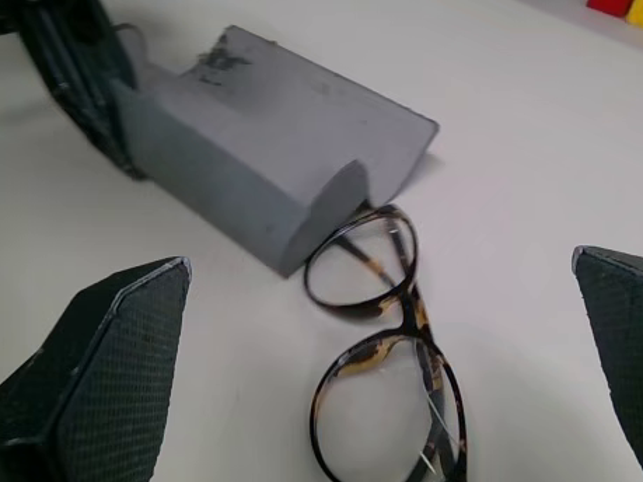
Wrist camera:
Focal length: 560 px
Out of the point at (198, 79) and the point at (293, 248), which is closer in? It's the point at (293, 248).
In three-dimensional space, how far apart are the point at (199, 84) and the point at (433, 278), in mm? Around 171 mm, point to point.
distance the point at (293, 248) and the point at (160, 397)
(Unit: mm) I get 138 mm.
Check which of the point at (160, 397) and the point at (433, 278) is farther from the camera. The point at (433, 278) sits farther back.
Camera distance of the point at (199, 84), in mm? It's about 309 mm away.
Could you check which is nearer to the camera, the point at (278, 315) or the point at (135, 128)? The point at (278, 315) is closer to the camera.
